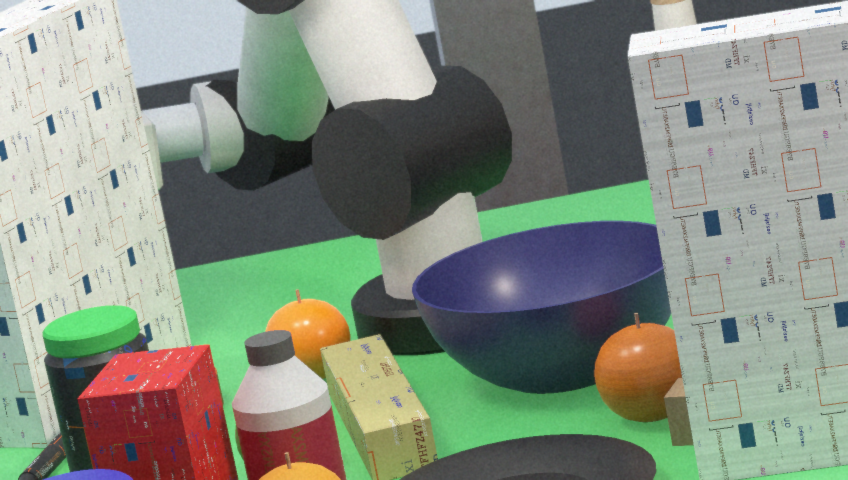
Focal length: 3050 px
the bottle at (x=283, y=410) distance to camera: 189 cm
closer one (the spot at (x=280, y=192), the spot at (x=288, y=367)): the spot at (x=288, y=367)
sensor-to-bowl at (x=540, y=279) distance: 220 cm
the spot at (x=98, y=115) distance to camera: 224 cm
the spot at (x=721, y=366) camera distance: 186 cm
